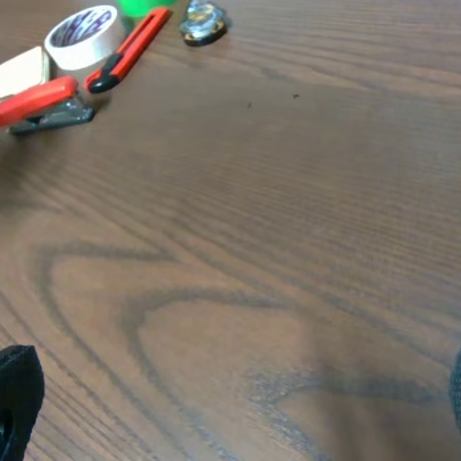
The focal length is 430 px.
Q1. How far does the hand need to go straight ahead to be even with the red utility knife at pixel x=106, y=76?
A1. Something like 374 millimetres.

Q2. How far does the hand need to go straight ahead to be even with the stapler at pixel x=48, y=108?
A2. Something like 330 millimetres.

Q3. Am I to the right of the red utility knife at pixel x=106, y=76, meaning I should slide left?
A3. Yes

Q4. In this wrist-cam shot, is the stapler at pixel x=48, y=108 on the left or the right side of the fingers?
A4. The answer is left.

